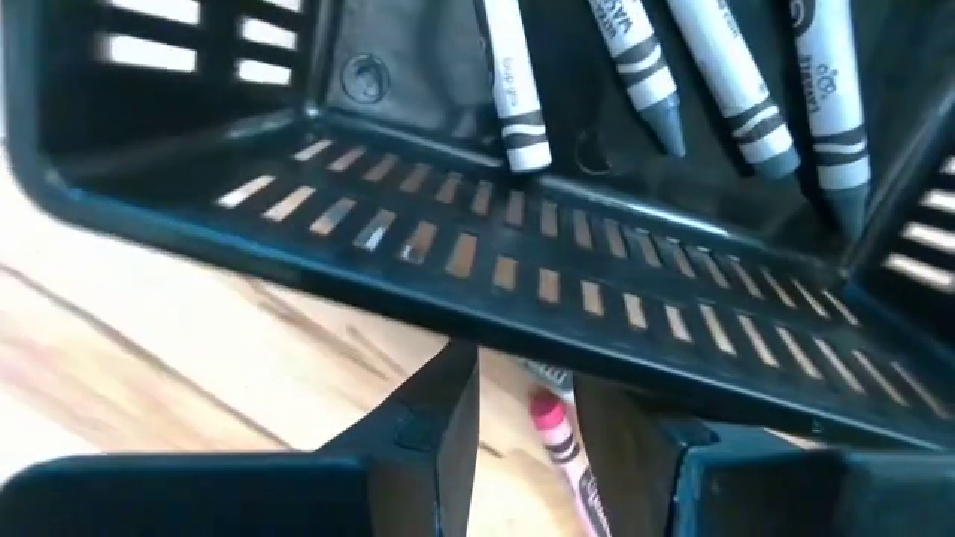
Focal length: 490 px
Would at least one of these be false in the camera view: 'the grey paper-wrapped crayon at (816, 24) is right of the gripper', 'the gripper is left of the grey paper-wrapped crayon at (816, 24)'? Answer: no
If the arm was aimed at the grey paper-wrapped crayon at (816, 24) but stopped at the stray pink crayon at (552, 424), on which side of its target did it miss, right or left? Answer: left
